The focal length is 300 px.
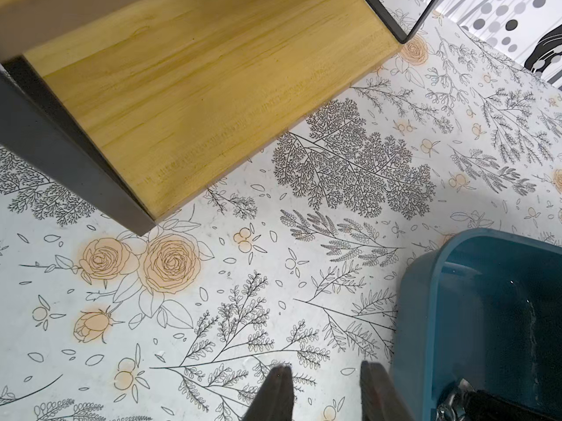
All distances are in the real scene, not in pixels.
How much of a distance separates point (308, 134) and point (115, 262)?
169mm

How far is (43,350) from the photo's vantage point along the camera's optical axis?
0.20 m

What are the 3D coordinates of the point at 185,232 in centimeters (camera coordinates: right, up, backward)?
(-6.6, -1.5, -22.5)

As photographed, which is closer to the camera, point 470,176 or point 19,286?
point 19,286

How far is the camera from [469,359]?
0.755 feet

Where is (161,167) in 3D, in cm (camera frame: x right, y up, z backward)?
(-8.2, 2.9, -22.2)

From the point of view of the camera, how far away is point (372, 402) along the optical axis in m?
0.07

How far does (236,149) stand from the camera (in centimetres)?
23.4

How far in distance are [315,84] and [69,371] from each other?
25.6cm

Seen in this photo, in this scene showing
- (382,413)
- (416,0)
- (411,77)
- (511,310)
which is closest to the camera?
(382,413)

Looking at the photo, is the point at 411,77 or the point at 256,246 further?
the point at 411,77

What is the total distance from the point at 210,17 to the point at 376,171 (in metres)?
0.18

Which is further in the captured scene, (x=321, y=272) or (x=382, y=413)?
(x=321, y=272)

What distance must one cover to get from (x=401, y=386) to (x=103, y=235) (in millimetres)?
225

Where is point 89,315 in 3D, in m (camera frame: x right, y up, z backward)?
(-0.119, -0.062, -0.206)

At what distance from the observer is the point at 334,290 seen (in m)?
0.23

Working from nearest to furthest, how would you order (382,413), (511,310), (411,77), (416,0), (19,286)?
(382,413) < (19,286) < (511,310) < (411,77) < (416,0)

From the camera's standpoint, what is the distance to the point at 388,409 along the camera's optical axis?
0.07 metres

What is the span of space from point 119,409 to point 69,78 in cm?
20.8

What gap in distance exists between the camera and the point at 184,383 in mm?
205

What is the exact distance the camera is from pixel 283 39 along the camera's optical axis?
0.26 meters

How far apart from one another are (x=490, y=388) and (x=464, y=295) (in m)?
0.07

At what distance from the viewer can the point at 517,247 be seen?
20.6 cm
